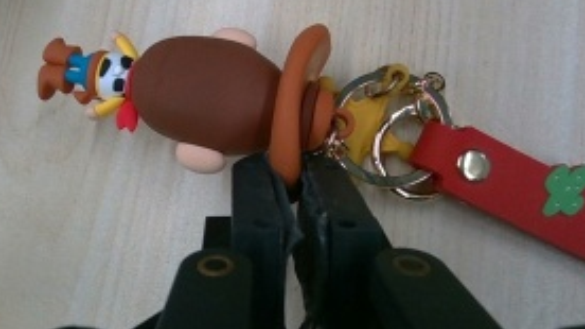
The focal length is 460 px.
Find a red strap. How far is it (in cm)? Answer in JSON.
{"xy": [571, 213], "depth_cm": 10.0}
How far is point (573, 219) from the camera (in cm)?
10.0
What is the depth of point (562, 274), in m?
0.107
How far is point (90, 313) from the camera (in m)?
0.123
